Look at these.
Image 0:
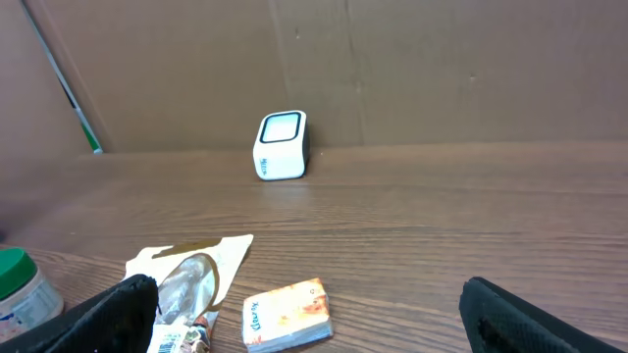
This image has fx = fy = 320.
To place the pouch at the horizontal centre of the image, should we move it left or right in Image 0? right
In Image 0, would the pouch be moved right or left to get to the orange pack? right
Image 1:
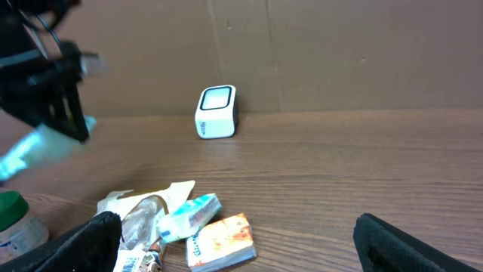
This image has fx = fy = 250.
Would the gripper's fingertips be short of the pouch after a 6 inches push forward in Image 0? Yes
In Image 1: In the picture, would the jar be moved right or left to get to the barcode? right
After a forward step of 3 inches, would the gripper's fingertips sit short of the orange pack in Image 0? Yes
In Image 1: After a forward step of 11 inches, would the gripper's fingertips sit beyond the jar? Yes
